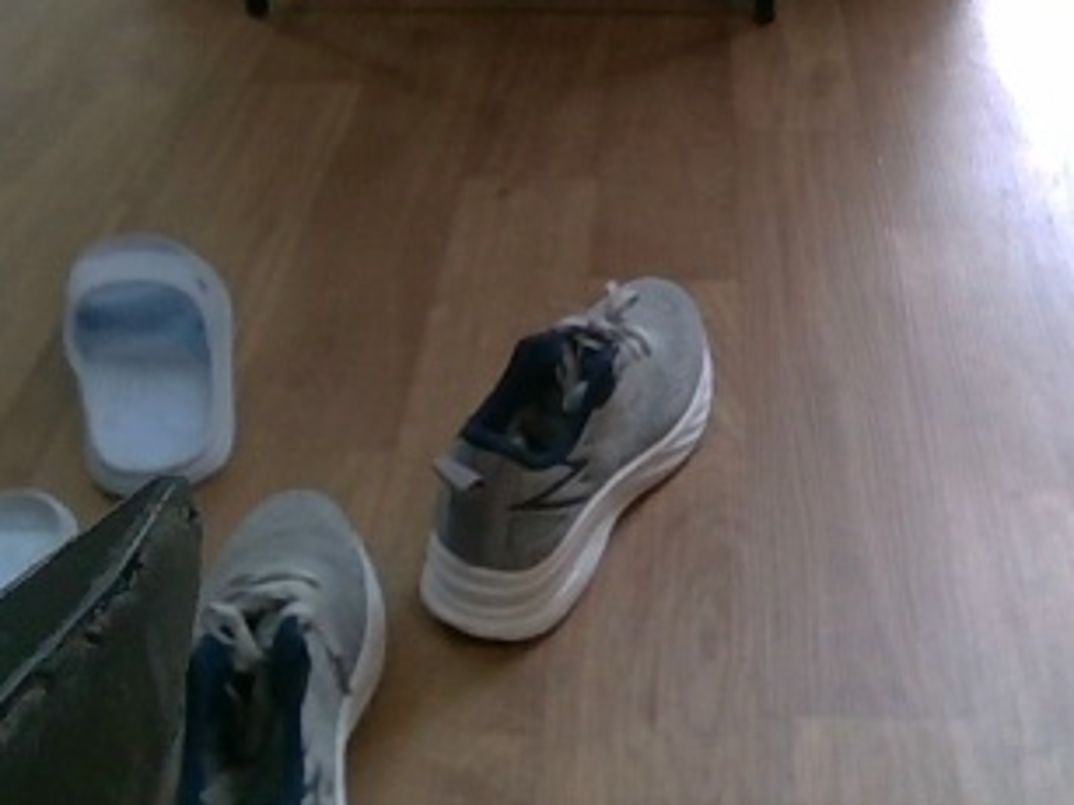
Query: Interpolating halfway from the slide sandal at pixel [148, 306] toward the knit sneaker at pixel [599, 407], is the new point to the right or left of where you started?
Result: Right.
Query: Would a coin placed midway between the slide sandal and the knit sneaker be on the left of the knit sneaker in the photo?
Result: Yes.
